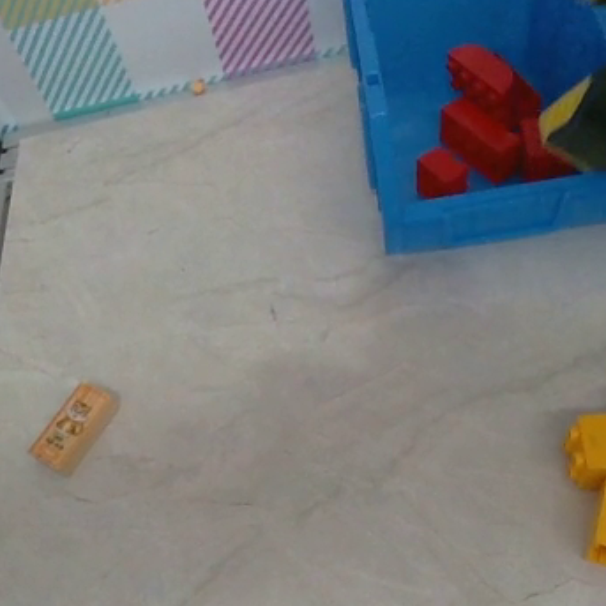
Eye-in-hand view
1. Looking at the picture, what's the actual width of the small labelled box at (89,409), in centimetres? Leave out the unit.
3.1
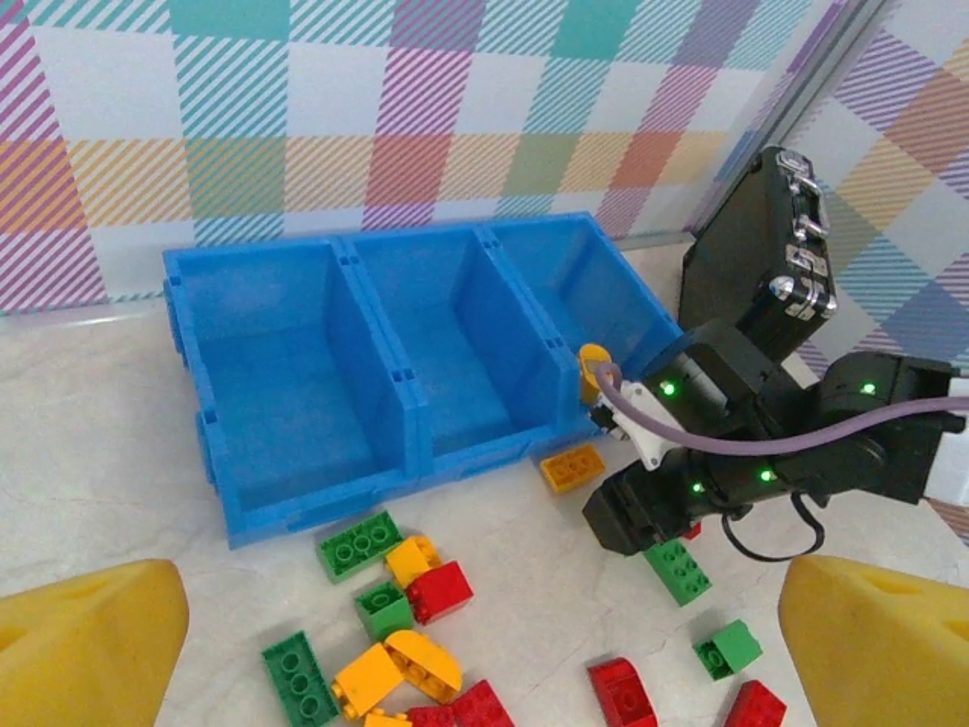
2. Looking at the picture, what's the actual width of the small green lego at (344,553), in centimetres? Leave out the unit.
3.3
